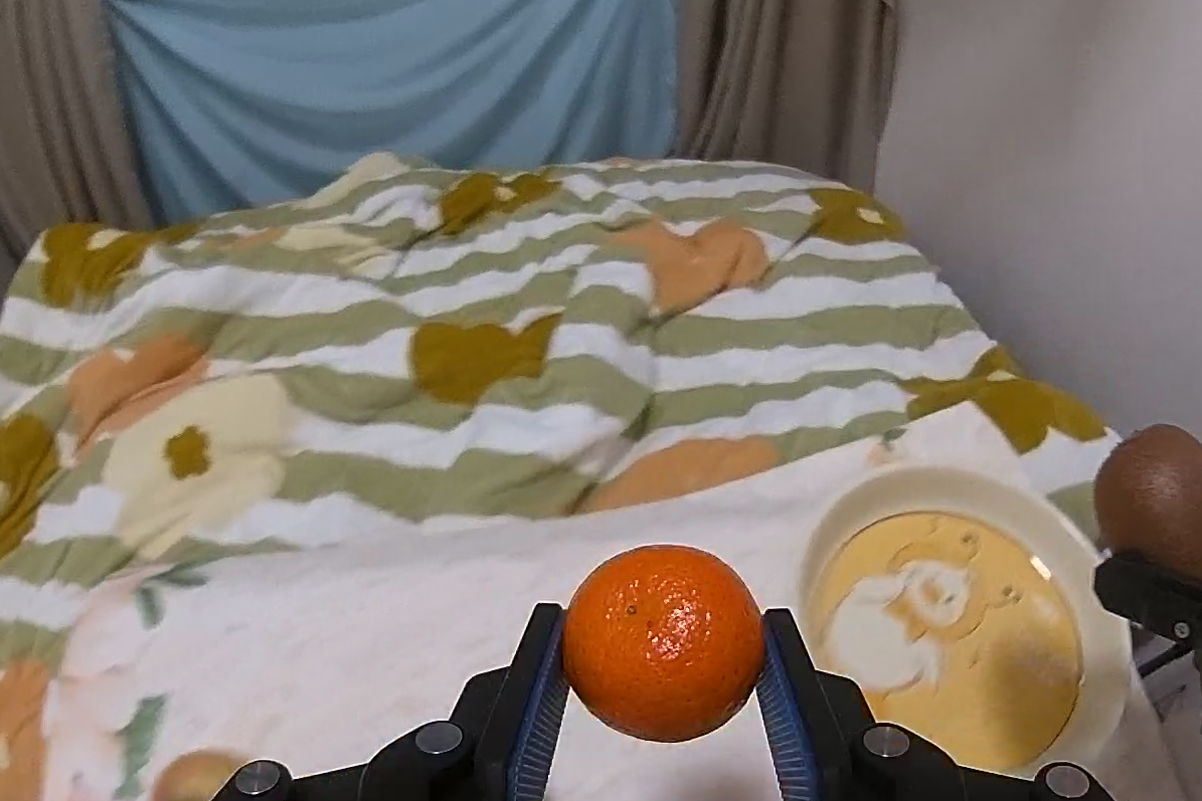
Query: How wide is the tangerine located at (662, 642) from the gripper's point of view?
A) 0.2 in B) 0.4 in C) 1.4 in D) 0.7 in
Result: C
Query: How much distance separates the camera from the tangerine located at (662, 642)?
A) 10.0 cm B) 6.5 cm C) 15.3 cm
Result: A
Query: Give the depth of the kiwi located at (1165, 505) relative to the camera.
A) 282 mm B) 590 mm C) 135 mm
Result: C
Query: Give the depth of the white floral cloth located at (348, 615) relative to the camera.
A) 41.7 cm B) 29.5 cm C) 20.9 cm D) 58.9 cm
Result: B
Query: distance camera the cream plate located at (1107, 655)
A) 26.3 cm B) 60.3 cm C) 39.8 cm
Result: A
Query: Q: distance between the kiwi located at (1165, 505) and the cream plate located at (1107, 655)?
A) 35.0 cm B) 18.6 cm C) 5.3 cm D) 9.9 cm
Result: B
